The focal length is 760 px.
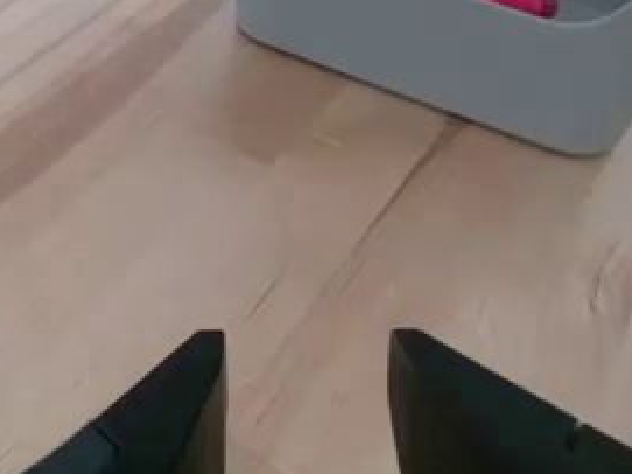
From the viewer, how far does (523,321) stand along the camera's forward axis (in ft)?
0.862

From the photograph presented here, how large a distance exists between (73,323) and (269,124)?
12.2 cm

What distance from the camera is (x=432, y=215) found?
0.290 meters

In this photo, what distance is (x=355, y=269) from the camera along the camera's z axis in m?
0.266

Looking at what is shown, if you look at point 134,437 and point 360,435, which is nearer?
point 134,437

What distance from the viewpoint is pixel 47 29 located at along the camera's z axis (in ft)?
1.095

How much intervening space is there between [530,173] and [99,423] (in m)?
0.267

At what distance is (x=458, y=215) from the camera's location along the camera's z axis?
29.2cm

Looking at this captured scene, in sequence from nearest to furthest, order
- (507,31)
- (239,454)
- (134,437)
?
(134,437) → (239,454) → (507,31)

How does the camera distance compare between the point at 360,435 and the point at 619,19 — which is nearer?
the point at 360,435

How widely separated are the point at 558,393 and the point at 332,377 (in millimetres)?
72

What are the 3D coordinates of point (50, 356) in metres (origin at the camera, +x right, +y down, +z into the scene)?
(-0.081, 0.036, 0.223)

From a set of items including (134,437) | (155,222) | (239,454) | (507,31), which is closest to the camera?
(134,437)

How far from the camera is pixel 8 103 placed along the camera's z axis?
0.970 ft

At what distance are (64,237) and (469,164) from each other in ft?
0.534

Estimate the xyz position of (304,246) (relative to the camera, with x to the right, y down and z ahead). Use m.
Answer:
(-0.005, 0.003, 0.270)

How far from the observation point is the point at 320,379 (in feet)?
0.769

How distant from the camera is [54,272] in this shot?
0.244 meters

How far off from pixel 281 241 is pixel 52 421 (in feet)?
0.329

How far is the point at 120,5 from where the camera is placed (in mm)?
353

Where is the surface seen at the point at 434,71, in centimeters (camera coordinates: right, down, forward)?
(4.8, -6.8, 31.6)

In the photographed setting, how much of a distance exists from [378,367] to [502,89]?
0.133 meters
